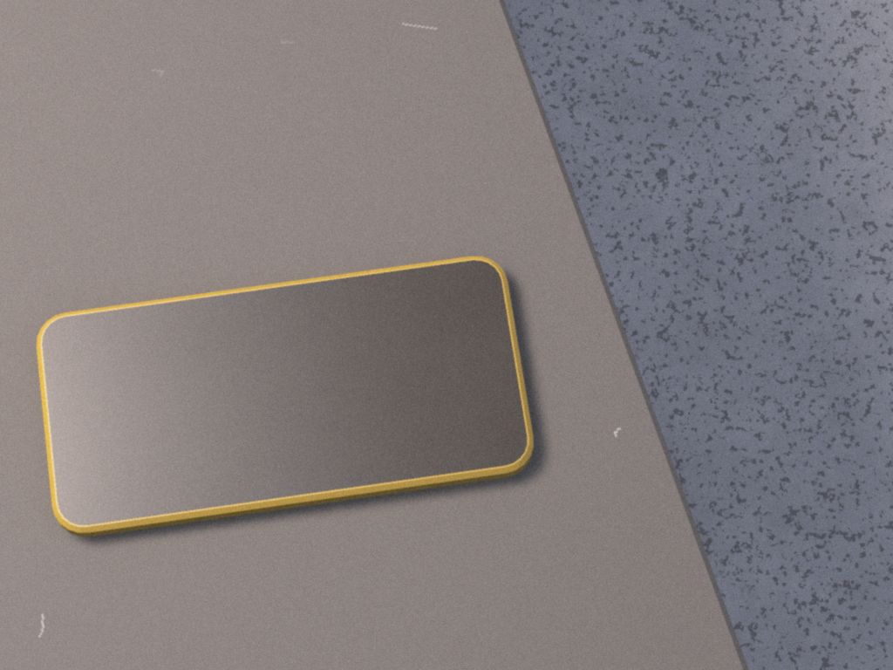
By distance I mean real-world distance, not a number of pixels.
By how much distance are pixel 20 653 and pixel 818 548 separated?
0.717 m

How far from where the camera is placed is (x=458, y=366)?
0.801m

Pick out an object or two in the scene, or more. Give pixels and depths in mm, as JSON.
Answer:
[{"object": "phone", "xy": [282, 396], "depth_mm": 798}]

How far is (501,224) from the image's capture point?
2.708 feet

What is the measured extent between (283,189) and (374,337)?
2.48 inches

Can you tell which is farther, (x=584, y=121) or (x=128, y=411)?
(x=584, y=121)

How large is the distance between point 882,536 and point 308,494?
2.267 ft

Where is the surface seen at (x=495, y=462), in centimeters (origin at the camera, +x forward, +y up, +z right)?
(79.0, -4.0, 1.5)

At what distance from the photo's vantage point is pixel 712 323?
1.454 m

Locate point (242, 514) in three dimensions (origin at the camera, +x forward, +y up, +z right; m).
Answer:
(0.791, -0.056, -0.064)

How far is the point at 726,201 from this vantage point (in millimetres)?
1479

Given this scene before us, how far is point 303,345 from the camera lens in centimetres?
80.3

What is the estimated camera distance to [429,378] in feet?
2.623

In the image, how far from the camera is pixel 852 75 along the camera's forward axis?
4.939ft

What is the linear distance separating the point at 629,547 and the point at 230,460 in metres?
0.128

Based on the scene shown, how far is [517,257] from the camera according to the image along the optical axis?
82.2 cm

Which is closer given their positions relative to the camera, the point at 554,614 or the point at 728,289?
the point at 554,614
